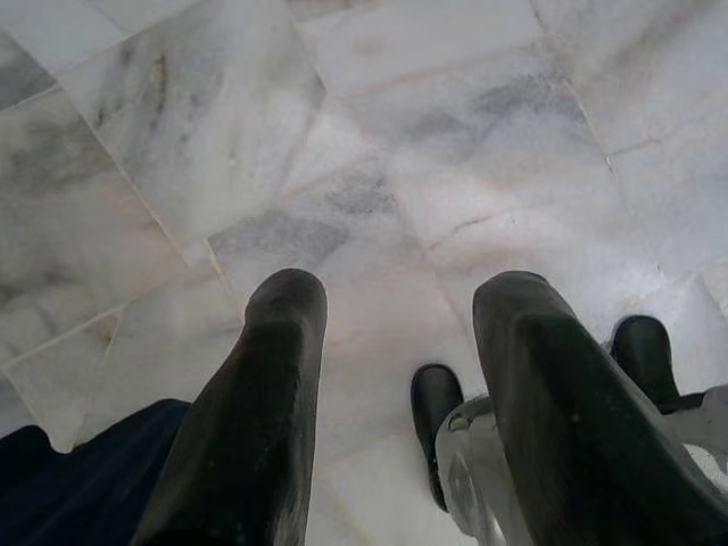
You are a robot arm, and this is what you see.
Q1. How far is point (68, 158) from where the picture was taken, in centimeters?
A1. 65.8

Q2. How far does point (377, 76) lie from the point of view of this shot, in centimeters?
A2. 63.4

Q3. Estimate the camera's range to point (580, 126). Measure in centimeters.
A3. 63.4

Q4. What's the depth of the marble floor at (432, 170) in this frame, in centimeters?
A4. 62.7

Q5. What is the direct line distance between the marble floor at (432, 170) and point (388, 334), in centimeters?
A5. 23.2

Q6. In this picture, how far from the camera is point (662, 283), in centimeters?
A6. 62.3

